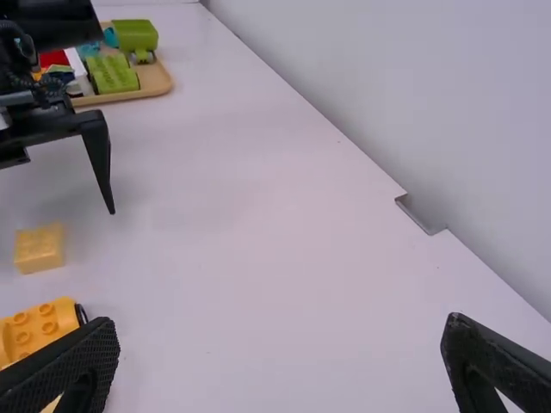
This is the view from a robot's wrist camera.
Prompt: Looking at the image, how far left or right of the fingertips is the square pale-yellow plastic block located at <39, 247> (inches)? A rough figure will do. Just the number. Count left as positive.
Response: 8

